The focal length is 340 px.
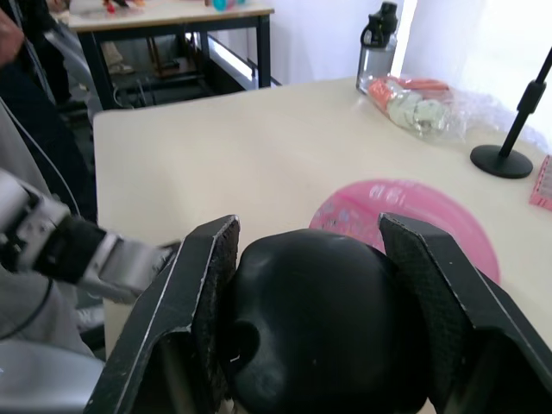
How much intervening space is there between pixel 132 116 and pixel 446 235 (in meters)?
0.798

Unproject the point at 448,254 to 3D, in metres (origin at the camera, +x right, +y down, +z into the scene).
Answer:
(0.034, 0.010, 0.067)

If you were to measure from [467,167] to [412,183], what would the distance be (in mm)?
363

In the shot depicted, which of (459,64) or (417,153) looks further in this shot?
(459,64)

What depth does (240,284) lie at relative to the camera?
0.074m

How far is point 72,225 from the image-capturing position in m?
0.296

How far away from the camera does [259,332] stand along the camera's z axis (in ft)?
0.212

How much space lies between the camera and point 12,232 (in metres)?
0.269

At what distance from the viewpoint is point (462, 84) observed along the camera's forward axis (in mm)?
775

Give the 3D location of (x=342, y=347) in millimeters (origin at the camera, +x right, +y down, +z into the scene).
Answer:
(12, 26, 62)

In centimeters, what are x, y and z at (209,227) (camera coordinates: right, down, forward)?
(-1.6, 0.6, 8.2)

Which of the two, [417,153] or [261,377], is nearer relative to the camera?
[261,377]

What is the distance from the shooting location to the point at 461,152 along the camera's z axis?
627 millimetres

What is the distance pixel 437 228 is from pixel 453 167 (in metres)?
0.583

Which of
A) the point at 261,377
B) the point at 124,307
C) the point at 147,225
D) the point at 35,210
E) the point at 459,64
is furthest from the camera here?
the point at 459,64

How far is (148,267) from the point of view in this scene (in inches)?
12.64

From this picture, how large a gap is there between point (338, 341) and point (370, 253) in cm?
2.5

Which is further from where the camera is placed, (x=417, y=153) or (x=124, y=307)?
(x=417, y=153)

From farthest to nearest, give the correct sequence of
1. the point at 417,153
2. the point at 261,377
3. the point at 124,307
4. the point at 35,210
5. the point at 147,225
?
the point at 417,153 → the point at 147,225 → the point at 124,307 → the point at 35,210 → the point at 261,377

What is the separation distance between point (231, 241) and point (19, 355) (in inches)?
18.50

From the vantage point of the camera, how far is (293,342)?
0.206 feet

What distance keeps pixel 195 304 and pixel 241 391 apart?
19 mm

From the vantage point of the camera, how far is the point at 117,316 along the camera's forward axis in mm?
368
